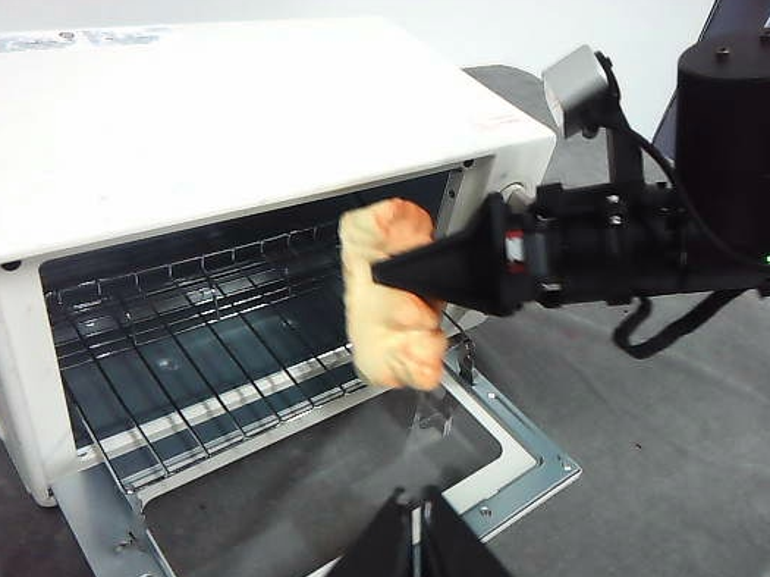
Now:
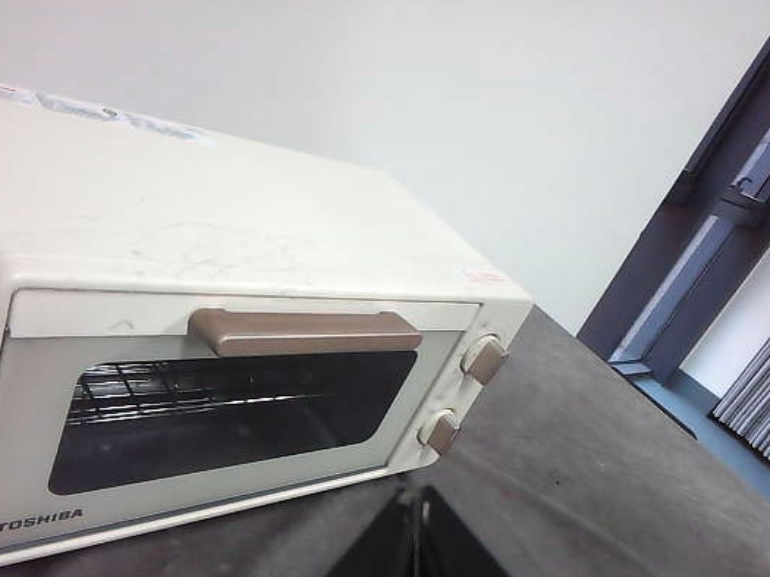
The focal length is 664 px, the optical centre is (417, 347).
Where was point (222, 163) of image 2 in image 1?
[190, 61]
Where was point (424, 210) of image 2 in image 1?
[425, 53]
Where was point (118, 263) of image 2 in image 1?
[85, 215]
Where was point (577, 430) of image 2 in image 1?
hidden
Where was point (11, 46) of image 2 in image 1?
out of view
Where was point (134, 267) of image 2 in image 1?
[102, 216]
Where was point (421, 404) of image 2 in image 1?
hidden
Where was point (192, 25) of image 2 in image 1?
out of view
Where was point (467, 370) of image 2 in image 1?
hidden
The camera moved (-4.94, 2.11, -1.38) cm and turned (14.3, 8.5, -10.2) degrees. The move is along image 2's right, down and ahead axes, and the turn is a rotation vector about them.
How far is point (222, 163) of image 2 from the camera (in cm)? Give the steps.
Same point in image 1: (190, 61)
Lens distortion: small
Corrected for the turn = (190, 61) rotated by (-14.3, -8.5, 10.2) degrees = (137, 189)
Parallax in x = 137 - 222 = -85 px
Pixels from centre = 137 - 417 = -280 px
Depth = (focal length · move right - pixels from centre · move ahead) / parallax = (664 · (-4.94) - (-280) · (-1.38)) / (-85) = (-3280.16 - 386.4) / (-85) = -3666.56 / (-85) = 43.1 cm
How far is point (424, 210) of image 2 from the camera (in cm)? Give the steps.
Same point in image 1: (425, 53)
Lens distortion: small
Corrected for the turn = (425, 53) rotated by (-14.3, -8.5, 10.2) degrees = (363, 231)
Parallax in x = 363 - 424 = -61 px
Pixels from centre = 363 - 417 = -54 px
Depth = (focal length · move right - pixels from centre · move ahead) / parallax = (664 · (-4.94) - (-54) · (-1.38)) / (-61) = (-3280.16 - 74.52) / (-61) = -3354.68 / (-61) = 55.0 cm
